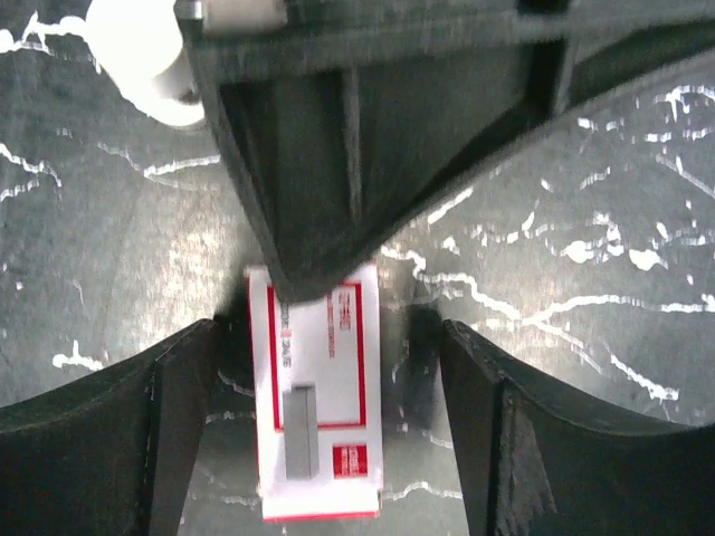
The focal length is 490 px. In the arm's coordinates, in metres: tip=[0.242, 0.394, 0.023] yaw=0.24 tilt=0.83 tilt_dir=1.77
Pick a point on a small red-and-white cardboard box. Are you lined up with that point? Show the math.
Small red-and-white cardboard box: at (315, 391)
Where the gripper would land if lowered vertically: (326, 330)
Offset right in the picture ≈ -0.004 m
Offset up in the picture ≈ -0.019 m
Picture right, in the arm's axes = (cos(yaw), sin(yaw)) = (cos(0.24), sin(0.24)) = (0.971, 0.238)
Picture up, in the arm's axes = (-sin(yaw), cos(yaw)) = (-0.238, 0.971)
Move = offset right * picture right + offset up * picture up = -0.004 * (0.971, 0.238) + (-0.019) * (-0.238, 0.971) = (0.001, -0.019) m
New position = tip + move = (0.242, 0.394) + (0.001, -0.019) = (0.243, 0.375) m
Distance to move = sqrt(0.001^2 + (-0.019)^2) = 0.019 m
Lined up (within 0.02 m)? 0.019 < 0.02, so yes
